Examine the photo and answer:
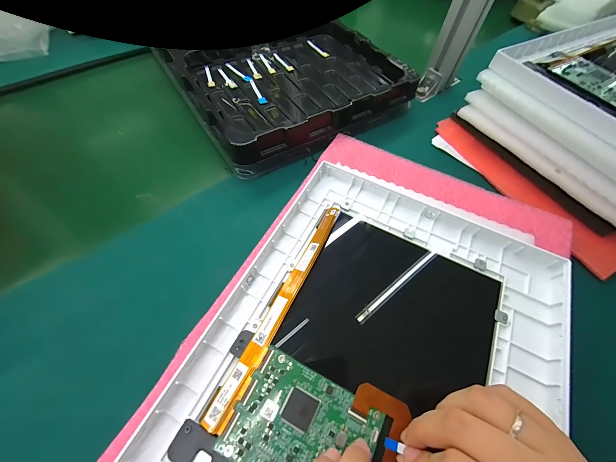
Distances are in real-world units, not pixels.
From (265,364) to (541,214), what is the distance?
335 millimetres

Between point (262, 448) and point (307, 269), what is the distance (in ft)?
0.419

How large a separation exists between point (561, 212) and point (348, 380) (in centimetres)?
38.0

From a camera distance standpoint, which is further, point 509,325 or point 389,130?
point 389,130

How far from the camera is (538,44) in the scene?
0.348 m

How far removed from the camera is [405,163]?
1.088 feet

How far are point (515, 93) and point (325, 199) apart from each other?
27.1 cm

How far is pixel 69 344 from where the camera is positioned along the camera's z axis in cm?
34.3

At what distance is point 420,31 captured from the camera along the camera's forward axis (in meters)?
0.730

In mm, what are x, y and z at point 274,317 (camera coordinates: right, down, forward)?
(-28, 71, 212)

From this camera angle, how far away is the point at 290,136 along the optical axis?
1.044ft

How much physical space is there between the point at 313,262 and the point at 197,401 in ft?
0.441

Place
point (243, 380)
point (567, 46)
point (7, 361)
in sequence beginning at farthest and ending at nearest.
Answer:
point (567, 46), point (7, 361), point (243, 380)

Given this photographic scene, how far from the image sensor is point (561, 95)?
285mm

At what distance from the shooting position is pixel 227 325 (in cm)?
21.5

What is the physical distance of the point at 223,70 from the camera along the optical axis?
414 mm

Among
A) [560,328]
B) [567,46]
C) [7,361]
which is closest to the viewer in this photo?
[560,328]

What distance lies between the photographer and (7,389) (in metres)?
0.291

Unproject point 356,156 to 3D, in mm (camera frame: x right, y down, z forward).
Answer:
(62, -97, 335)

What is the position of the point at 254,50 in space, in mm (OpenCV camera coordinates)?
(-92, -311, 446)

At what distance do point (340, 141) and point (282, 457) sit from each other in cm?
32.5

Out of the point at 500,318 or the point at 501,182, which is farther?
the point at 501,182

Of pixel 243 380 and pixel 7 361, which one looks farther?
pixel 7 361
